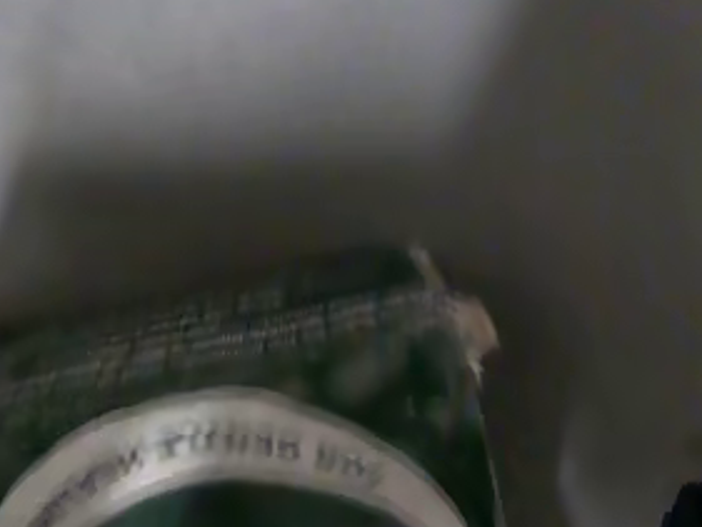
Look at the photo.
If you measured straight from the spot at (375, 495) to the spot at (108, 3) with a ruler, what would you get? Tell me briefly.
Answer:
Somewhere around 6.2 cm.
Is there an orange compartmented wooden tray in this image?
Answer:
no
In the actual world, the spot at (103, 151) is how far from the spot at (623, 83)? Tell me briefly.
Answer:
Roughly 6.4 cm in a straight line.
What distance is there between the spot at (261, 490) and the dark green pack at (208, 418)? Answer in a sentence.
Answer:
I'd say 0.9 cm.
